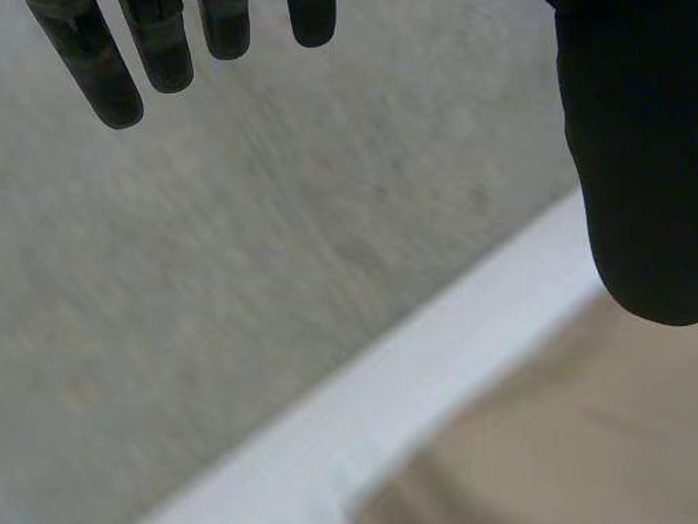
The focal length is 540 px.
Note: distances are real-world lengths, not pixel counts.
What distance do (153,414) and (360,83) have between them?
0.448 m

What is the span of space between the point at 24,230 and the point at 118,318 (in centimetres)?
12.9

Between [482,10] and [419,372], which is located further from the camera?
[482,10]

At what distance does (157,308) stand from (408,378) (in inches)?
10.82

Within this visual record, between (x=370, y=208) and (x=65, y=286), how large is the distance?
1.143 feet

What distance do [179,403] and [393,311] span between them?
0.882 ft

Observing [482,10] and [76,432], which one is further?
[482,10]

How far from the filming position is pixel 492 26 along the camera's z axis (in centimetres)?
71.2

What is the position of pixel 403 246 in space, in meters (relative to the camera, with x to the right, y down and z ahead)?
(0.066, -0.019, 0.669)

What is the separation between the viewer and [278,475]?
49.8cm

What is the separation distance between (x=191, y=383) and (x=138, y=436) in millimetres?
77

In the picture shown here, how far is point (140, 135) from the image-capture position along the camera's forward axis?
56.6cm

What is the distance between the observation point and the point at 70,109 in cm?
54.3

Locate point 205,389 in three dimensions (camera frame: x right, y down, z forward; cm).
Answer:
(-15.8, 14.0, 59.0)

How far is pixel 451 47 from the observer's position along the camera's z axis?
691 millimetres

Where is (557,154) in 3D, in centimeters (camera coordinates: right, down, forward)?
(28.6, -14.8, 74.6)

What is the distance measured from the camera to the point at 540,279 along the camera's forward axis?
0.546 m

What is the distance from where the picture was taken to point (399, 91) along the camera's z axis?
66.7cm

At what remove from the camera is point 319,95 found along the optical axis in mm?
633

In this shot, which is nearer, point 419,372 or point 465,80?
point 419,372

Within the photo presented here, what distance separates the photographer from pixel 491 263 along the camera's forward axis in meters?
0.681
